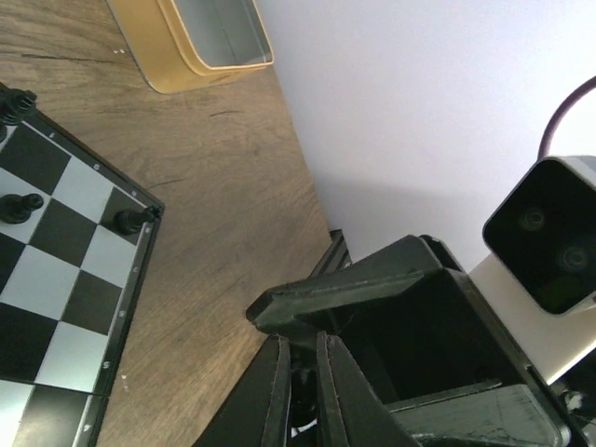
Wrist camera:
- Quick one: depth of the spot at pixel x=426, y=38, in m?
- 0.564 m
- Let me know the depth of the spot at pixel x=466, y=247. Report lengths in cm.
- 65.6 cm
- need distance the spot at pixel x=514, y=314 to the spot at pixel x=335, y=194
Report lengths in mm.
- 556 mm
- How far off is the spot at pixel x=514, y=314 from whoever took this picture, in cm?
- 15.0 cm
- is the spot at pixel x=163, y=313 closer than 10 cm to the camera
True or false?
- False
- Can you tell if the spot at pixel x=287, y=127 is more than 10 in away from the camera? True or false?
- True
